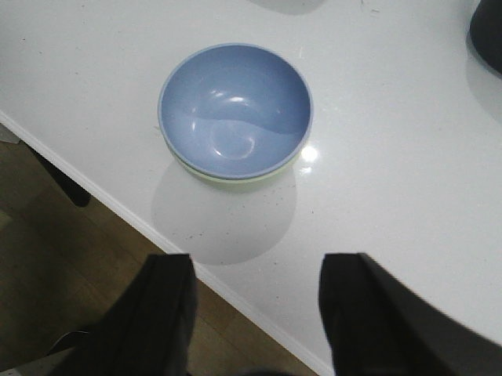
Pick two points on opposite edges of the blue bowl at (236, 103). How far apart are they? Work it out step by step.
True span ≈ 13.3 cm
Edges: (158, 112), (311, 112)
Apparent span = 311 - 158 = 153 px
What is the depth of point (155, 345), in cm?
7.8
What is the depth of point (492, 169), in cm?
38.5
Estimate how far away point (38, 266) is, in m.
1.11
